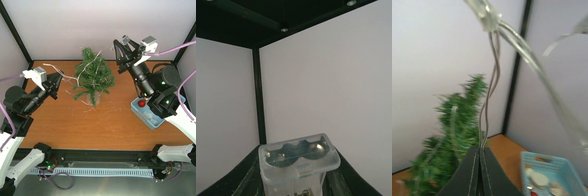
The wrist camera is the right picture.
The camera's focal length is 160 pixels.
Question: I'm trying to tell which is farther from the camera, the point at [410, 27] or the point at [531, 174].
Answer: The point at [531, 174]

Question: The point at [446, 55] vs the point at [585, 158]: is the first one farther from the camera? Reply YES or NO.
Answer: NO

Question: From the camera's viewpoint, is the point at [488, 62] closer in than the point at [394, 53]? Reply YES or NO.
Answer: NO

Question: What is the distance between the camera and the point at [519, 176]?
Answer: Roughly 71.0 centimeters

